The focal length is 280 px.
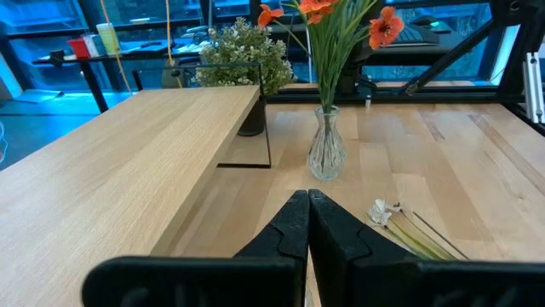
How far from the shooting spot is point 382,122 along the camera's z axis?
610mm

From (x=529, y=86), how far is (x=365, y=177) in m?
0.431

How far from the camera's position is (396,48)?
89.3 centimetres

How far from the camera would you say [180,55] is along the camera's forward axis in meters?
1.769

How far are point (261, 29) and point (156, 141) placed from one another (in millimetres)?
329

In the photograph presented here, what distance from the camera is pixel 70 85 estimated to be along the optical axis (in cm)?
343.6

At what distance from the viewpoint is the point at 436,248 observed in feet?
1.050

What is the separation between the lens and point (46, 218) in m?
0.193

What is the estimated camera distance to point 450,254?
0.310 m

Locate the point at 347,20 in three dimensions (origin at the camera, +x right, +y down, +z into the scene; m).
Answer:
(0.094, -0.178, 0.358)

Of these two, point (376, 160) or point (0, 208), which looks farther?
point (376, 160)

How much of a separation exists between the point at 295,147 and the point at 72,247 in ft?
1.375

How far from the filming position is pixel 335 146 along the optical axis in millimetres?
420

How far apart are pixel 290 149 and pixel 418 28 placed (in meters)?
0.881

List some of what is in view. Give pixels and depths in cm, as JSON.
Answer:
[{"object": "shelf", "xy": [128, 170], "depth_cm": 23.9}, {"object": "vase", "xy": [326, 149], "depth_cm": 42.2}]

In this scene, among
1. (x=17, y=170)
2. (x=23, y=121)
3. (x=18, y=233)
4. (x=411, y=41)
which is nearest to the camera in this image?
(x=18, y=233)

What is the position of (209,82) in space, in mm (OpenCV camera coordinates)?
(-120, -135, 501)

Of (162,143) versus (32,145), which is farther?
(32,145)
